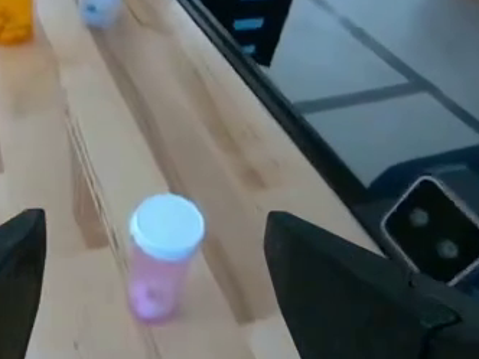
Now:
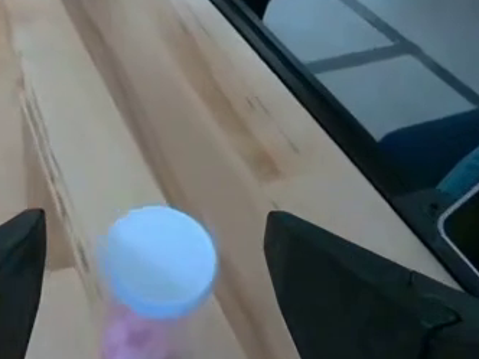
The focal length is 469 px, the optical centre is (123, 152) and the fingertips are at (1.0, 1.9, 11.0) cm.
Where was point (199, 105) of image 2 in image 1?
[204, 133]
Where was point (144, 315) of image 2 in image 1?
[157, 273]
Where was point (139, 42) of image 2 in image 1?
[159, 83]
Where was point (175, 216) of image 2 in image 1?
[179, 204]
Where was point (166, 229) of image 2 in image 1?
[172, 208]
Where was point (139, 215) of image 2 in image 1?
[155, 199]
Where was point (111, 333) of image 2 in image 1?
[135, 289]
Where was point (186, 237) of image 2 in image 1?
[185, 213]
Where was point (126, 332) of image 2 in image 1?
[145, 288]
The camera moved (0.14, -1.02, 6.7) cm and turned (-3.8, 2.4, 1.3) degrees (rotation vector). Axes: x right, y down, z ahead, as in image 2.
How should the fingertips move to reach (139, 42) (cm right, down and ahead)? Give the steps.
Same point in image 1: (159, 83)
Lens distortion: small
Without the rotation = (159, 83) rotated by (3.8, -2.4, -1.3) degrees = (138, 50)
Parallax in y = 50 - 42 = 8 px, too small to triangulate
Estimated depth ≈ 26.5 cm
Right of the camera = (x - centre x) * depth / focal length = (139 - 123) * 26.5 / 469 = 0.9 cm
Down from the camera = (y - centre y) * depth / focal length = (42 - 152) * 26.5 / 469 = -6.2 cm
Offset = (right, down, depth) - fingertips = (0.9, -6.2, 26.5) - (1.0, 1.9, 11.0) = (-0.1, -8.1, 15.5) cm
Between the fingers? no
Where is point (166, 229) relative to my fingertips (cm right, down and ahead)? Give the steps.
Same point in image 1: (172, 208)
Lens distortion: small
Without the rotation = (172, 208) rotated by (3.8, -2.4, -1.3) degrees = (153, 176)
Parallax in y = 176 - 229 = -53 px
Pixels from centre = 176 - 152 = 24 px
Depth = (focal length * move down - pixels from centre * move ahead) / parallax = (469 * (-1.02) - 24 * 6.7) / (-53) = (-478.38 - 160.8) / (-53) = -639.18 / (-53) = 12.1 cm
Right of the camera = (x - centre x) * depth / focal length = (166 - 123) * 12.1 / 469 = 1.1 cm
Down from the camera = (y - centre y) * depth / focal length = (229 - 152) * 12.1 / 469 = 2.0 cm
Offset = (right, down, depth) - fingertips = (1.1, 2.0, 12.1) - (1.0, 1.9, 11.0) = (0.1, 0.1, 1.1) cm
Between the fingers? maybe
